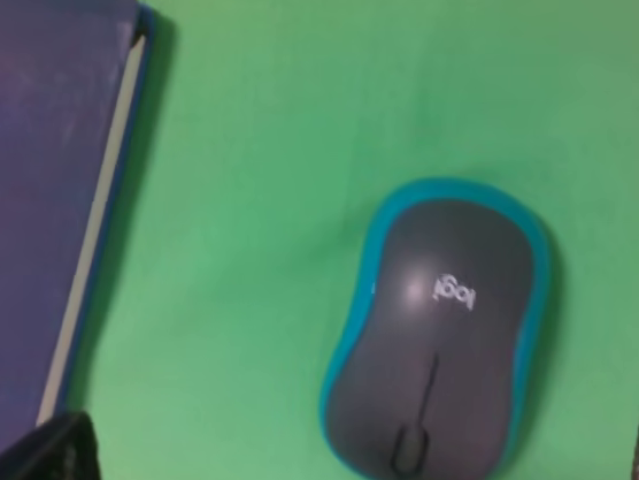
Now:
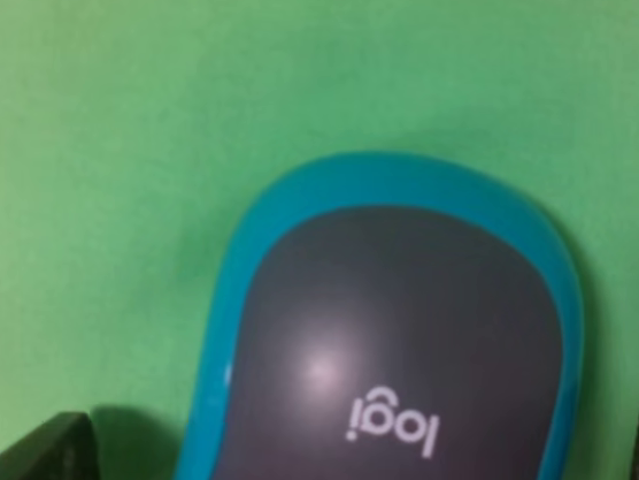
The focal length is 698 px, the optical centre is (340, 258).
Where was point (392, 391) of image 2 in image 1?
[454, 278]
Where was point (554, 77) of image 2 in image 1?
[543, 145]
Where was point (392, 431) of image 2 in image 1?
[454, 295]
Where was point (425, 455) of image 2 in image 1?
[469, 307]
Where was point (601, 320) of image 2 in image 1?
[564, 275]
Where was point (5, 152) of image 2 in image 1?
[255, 167]
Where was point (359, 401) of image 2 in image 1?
[438, 281]
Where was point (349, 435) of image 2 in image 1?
[434, 296]
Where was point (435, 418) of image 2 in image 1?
[473, 291]
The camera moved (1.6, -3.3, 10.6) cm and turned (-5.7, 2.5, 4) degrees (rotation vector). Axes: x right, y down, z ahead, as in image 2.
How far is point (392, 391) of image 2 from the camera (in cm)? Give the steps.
Same point in image 1: (454, 278)
Lens distortion: small
Without the rotation = (454, 278) rotated by (5.7, -2.5, -4) degrees = (422, 202)
Disparity in y = 202 - 391 = -189 px
Pixels from centre = 202 - 258 = -56 px
Depth = (focal length · move down - pixels from centre · move ahead) / disparity = (698 · (-3.3) - (-56) · 10.6) / (-189) = (-2303.4 - (-593.6)) / (-189) = -1709.8 / (-189) = 9.0 cm
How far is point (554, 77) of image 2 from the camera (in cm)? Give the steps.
Same point in image 1: (543, 145)
Lens distortion: small
Without the rotation = (543, 145) rotated by (5.7, -2.5, -4) degrees = (504, 61)
Disparity in x = 504 - 554 = -50 px
Pixels from centre = 504 - 340 = 164 px
Depth = (focal length · move right - pixels from centre · move ahead) / disparity = (698 · 1.6 - 164 · 10.6) / (-50) = (1116.8 - 1738.4) / (-50) = -621.6 / (-50) = 12.4 cm
